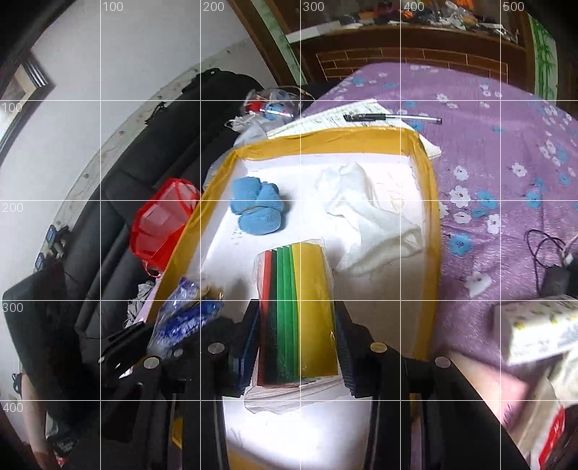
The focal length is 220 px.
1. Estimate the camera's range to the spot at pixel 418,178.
approx. 0.172 metres
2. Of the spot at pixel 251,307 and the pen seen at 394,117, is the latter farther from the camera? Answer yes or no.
yes
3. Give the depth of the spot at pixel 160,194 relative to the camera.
approx. 0.561 metres
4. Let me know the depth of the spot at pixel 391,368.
approx. 0.065 metres
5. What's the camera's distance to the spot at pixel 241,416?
approx. 0.141 metres
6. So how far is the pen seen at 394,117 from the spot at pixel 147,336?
approx. 0.390 metres
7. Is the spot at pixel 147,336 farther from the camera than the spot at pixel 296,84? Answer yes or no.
no
